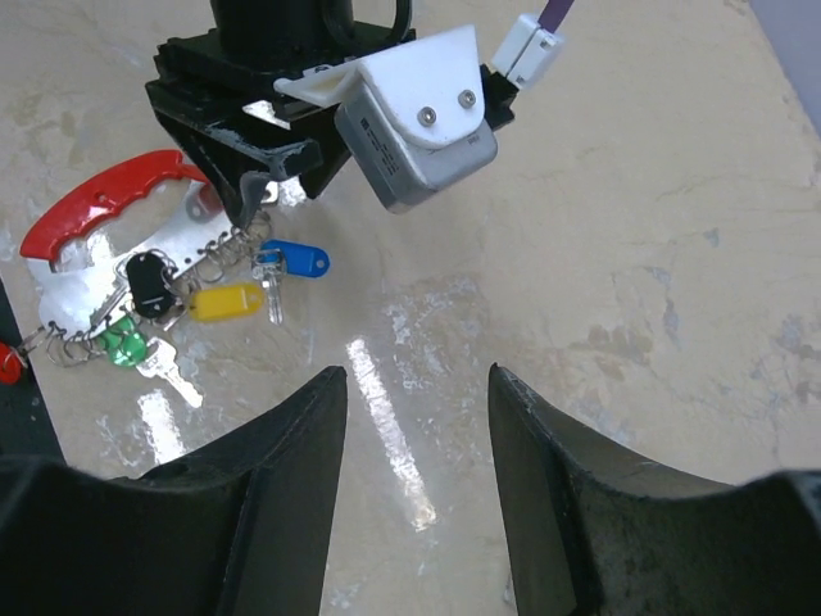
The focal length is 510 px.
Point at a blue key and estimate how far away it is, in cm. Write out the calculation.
Location: (309, 262)
Opposite edges: (259, 252), (329, 266)
Apparent size = sqrt((329 - 259)**2 + (266 - 252)**2) = 71 px
Real size ~ 4.9 cm
Distance from the camera = focal length * real size / apparent size = 510 * 4.9 / 71 = 35.2 cm
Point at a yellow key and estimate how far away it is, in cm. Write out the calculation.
Location: (237, 300)
Opposite edges: (188, 308), (263, 296)
Apparent size = sqrt((263 - 188)**2 + (308 - 296)**2) = 76 px
Real size ~ 4.9 cm
Distance from the camera = focal length * real size / apparent size = 510 * 4.9 / 76 = 32.9 cm
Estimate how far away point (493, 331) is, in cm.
38.3
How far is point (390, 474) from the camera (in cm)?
34.6
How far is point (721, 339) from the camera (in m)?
0.429
